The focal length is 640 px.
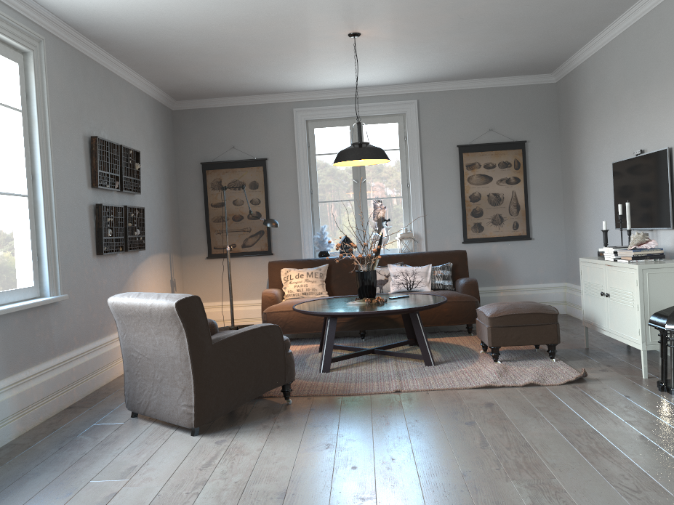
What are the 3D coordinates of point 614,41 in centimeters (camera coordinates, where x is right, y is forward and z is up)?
(245, 570, 186)

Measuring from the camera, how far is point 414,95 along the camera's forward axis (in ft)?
24.5

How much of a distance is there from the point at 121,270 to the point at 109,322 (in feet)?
1.79

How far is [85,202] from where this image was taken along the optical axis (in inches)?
198

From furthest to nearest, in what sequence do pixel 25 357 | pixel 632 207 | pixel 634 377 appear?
pixel 632 207 > pixel 634 377 > pixel 25 357

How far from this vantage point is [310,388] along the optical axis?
4530 millimetres

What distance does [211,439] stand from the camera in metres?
3.53

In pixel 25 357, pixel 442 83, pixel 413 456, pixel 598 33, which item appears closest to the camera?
pixel 413 456

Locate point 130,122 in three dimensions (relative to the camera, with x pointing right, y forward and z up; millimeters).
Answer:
(-1976, 6132, 1245)

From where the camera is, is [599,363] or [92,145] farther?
[92,145]

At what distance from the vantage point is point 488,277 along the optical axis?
749 centimetres

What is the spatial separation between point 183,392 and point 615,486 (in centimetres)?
224

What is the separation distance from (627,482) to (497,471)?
0.52 metres

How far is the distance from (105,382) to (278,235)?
9.78 ft

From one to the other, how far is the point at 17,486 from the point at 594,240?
5.52m

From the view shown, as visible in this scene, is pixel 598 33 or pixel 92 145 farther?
pixel 598 33

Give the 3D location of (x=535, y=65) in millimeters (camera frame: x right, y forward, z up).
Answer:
(2106, 6853, 1992)

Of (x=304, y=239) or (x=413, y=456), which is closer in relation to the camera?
(x=413, y=456)

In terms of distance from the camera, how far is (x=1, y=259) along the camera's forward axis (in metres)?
21.8

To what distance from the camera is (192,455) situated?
330 cm

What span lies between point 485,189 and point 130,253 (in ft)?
13.0

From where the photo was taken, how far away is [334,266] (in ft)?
22.8

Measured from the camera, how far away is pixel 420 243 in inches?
295
